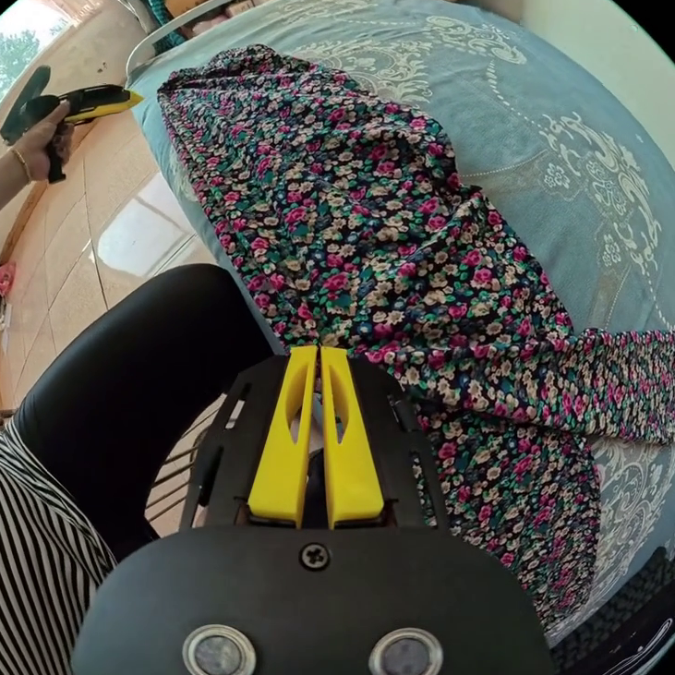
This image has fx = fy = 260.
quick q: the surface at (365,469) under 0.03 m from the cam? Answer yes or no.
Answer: no
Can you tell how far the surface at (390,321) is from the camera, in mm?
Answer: roughly 207 mm
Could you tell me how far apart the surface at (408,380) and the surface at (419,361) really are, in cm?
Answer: roughly 1.7 cm
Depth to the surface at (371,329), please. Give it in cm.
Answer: roughly 20.9 cm
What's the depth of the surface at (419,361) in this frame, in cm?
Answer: roughly 19.9 cm
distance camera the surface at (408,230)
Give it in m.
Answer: roughly 0.218 m
